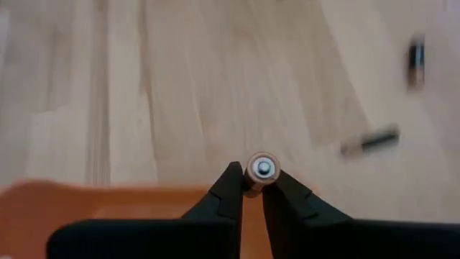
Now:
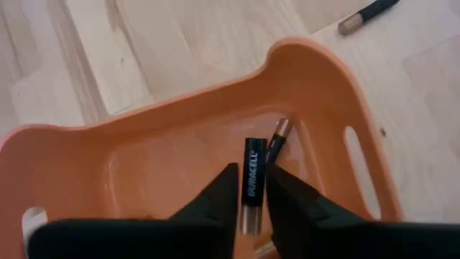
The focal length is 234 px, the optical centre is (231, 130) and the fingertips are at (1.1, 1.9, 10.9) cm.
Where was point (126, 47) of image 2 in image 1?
[147, 110]
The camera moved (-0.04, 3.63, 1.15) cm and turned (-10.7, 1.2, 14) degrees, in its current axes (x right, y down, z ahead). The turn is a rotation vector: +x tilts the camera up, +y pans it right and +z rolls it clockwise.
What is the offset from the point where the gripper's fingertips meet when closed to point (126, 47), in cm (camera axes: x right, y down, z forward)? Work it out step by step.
Match in image 1: (147, 110)
Lens distortion: small
Corrected for the turn = (147, 110) rotated by (10.7, -1.2, -14) degrees = (131, 87)
Disparity in y = 87 - 47 = 40 px
Pixels from centre = 87 - 130 = -43 px
Depth = (focal length · move down - pixels from centre · move ahead) / disparity = (234 · 3.63 - (-43) · 1.15) / 40 = (849.42 - (-49.45)) / 40 = 898.87 / 40 = 22.5 cm
Right of the camera = (x - centre x) · depth / focal length = (126 - 231) · 22.5 / 234 = -10.1 cm
Down from the camera = (y - centre y) · depth / focal length = (47 - 130) · 22.5 / 234 = -8.0 cm
From the fingertips = (right, down, depth) - fingertips = (-10.1, -8.0, 22.5) - (1.1, 1.9, 10.9) = (-11.2, -9.9, 11.6) cm
Would closing now pinch that exact spot? no
